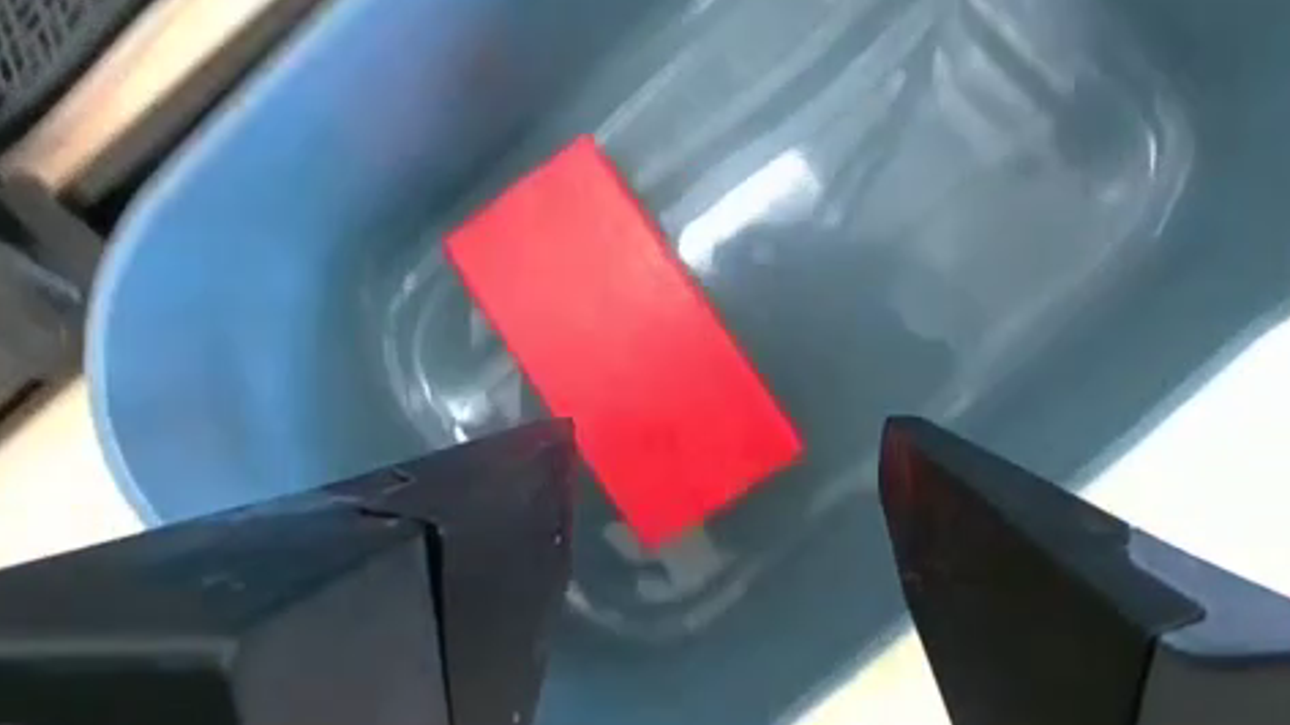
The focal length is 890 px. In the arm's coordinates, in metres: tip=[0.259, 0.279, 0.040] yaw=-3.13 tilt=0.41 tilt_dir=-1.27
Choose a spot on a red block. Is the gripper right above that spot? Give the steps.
Red block: pixel (625, 342)
Spot straight below the gripper: (734, 442)
Gap right in the picture ≈ -0.016 m
Gap up in the picture ≈ 0.015 m
Picture right, in the arm's axes = (cos(yaw), sin(yaw)) = (cos(-3.13), sin(-3.13)) = (-1.000, -0.012)
Picture up, in the arm's axes = (-sin(yaw), cos(yaw)) = (0.012, -1.000)
Move = gap right × picture right + gap up × picture up = -0.016 × (-1.000, -0.012) + 0.015 × (0.012, -1.000) = (0.016, -0.015) m
New position = tip + move = (0.259, 0.279) + (0.016, -0.015) = (0.275, 0.264) m
Length of the move = √(0.016² + (-0.015)²) = 0.022 m
Lined up (within 0.02 m)? 0.022 ≥ 0.02, so no
